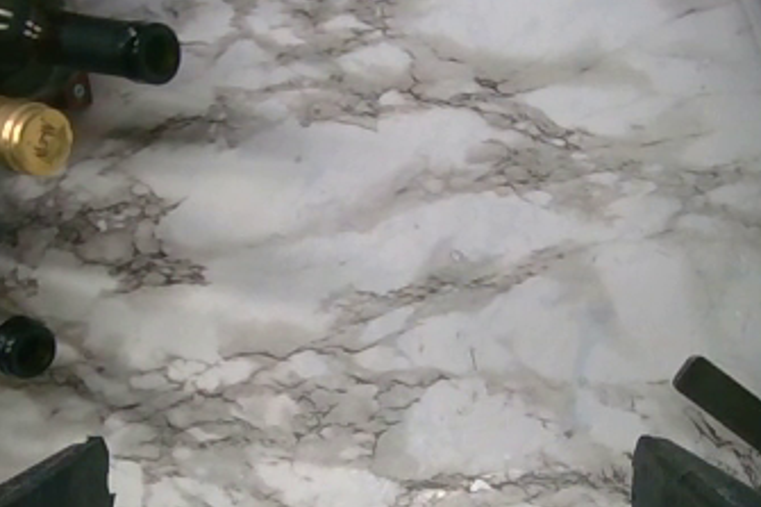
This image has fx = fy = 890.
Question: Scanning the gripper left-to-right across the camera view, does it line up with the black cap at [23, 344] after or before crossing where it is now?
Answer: before

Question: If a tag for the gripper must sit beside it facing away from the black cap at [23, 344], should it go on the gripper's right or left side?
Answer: right

